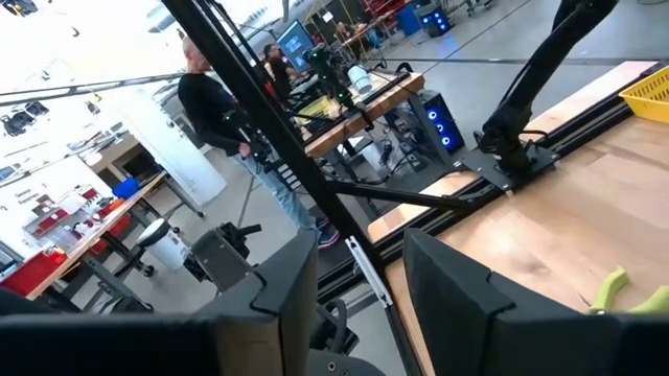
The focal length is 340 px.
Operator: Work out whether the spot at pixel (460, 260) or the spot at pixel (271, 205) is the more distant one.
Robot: The spot at pixel (271, 205)
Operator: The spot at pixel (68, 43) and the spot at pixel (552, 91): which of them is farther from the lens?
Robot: The spot at pixel (68, 43)
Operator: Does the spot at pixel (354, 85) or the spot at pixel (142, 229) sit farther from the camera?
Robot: The spot at pixel (142, 229)
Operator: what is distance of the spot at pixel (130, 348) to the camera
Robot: 0.03 m
